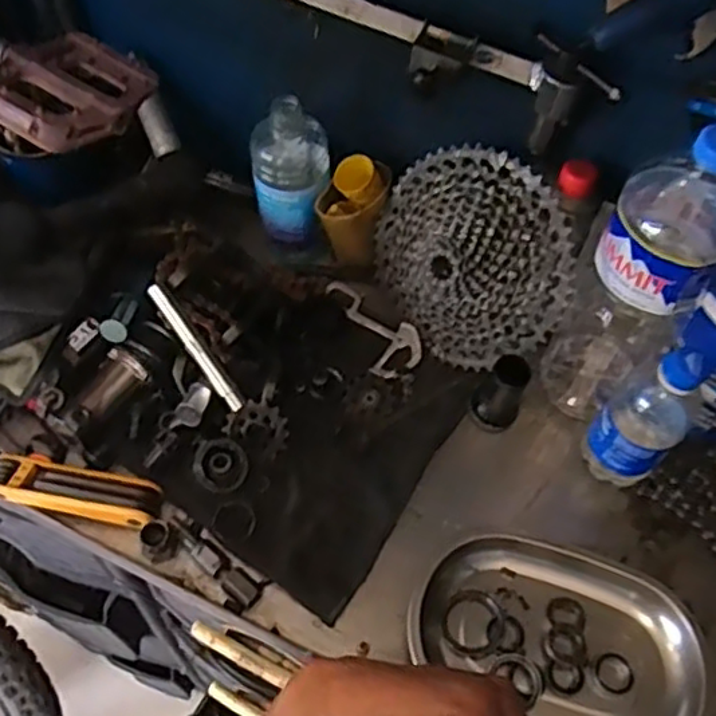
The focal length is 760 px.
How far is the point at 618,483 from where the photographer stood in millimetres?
665

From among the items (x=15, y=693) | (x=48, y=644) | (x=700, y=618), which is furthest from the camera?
(x=48, y=644)

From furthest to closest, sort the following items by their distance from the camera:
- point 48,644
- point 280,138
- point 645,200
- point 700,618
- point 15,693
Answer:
point 48,644, point 15,693, point 280,138, point 700,618, point 645,200

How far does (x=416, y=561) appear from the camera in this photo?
2.022 ft

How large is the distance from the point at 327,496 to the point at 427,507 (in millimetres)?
85

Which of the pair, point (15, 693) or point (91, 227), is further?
point (15, 693)

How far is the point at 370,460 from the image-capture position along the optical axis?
0.67 m

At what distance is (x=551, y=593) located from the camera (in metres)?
0.61

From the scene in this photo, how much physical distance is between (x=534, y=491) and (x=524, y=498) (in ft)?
0.04

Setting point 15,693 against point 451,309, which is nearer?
point 451,309

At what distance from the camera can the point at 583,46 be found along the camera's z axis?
1.642 feet

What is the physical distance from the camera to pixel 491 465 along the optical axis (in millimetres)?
684

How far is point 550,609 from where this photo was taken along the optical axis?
60.5cm

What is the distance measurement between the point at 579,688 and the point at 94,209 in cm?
57.6

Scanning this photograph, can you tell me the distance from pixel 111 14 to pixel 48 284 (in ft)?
0.95

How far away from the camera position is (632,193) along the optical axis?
0.52 meters

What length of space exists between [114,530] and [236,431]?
0.13 metres

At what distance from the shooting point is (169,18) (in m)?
0.71

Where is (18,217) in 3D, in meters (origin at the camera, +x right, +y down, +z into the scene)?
(-0.293, -0.121, 0.658)

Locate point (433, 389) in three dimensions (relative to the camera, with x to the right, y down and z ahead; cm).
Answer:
(7.0, 2.9, 70.8)

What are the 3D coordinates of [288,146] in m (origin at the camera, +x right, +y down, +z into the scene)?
(-0.063, -0.192, 0.694)

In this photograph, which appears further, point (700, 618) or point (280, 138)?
point (280, 138)

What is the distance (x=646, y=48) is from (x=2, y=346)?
54.3 centimetres
